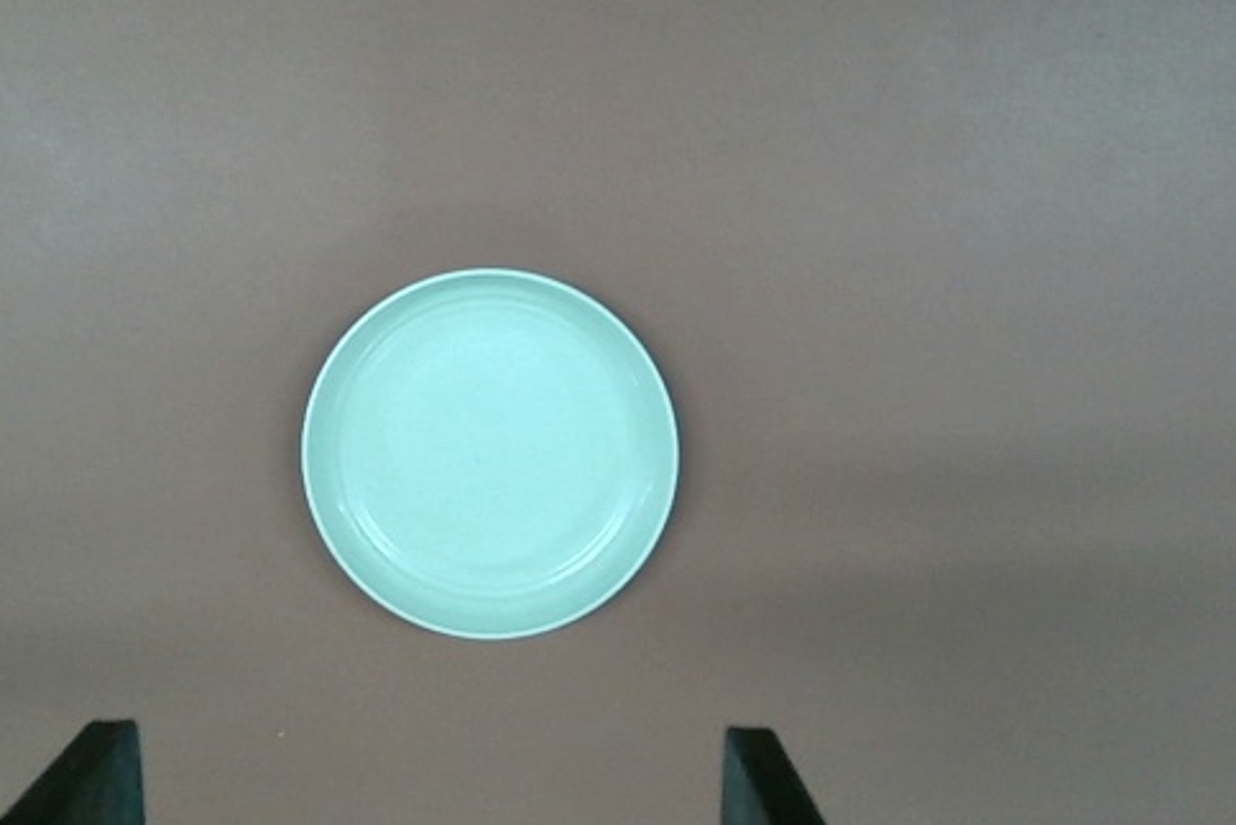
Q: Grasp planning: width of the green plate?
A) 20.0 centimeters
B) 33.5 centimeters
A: A
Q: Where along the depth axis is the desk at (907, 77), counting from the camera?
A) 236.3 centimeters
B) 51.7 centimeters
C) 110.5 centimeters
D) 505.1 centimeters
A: B
